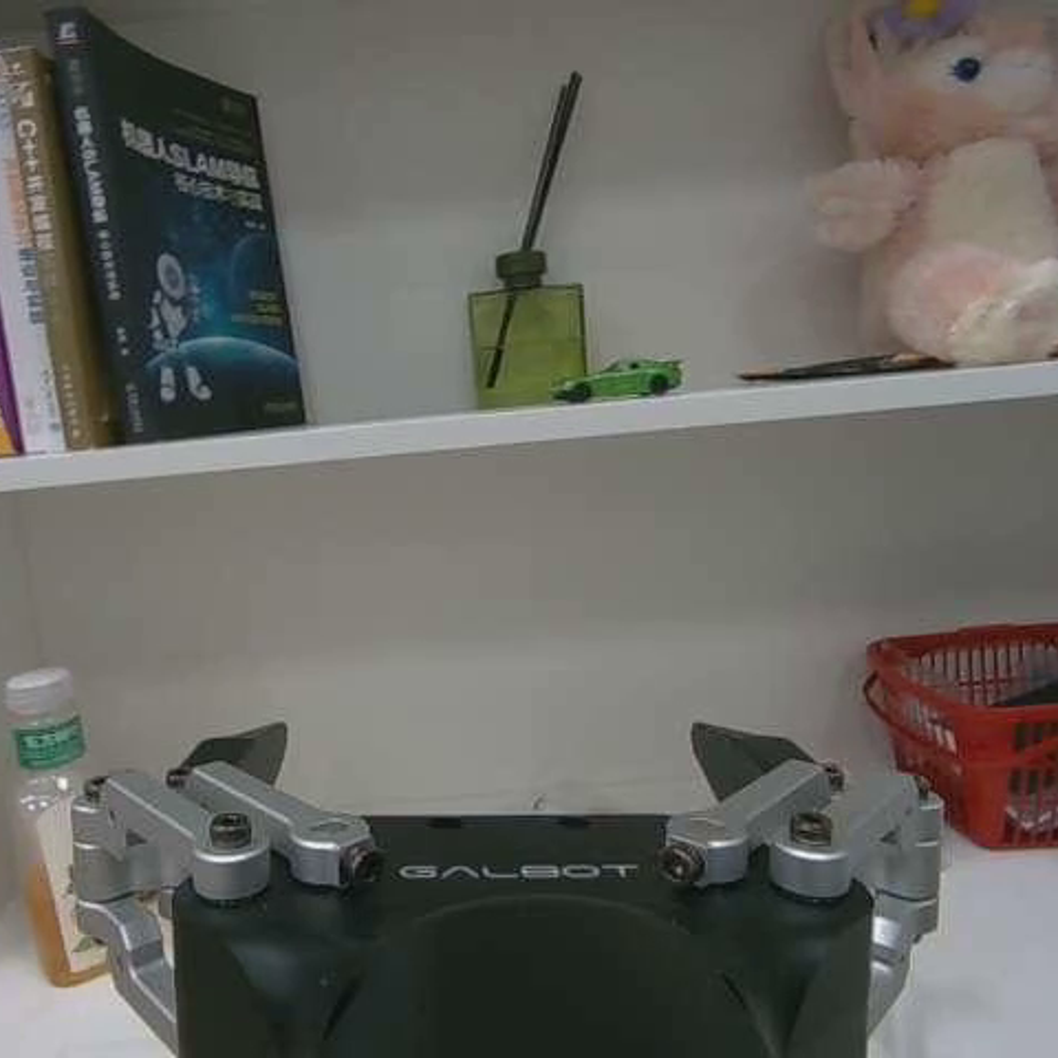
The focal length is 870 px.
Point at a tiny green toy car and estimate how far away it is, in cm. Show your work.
Pixel: (618, 382)
Edges: (564, 384), (682, 375)
Span in the image = √((682 - 564)² + (384 - 375)²) = 118 px
Actual span ≈ 7.5 cm
Distance = focal length · actual span / span in the image = 870 · 7.5 / 118 = 55.3 cm
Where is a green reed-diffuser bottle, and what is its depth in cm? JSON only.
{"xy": [530, 336], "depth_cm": 67.4}
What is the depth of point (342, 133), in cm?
68.1
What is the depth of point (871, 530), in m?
0.733
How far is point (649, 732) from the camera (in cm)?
76.6
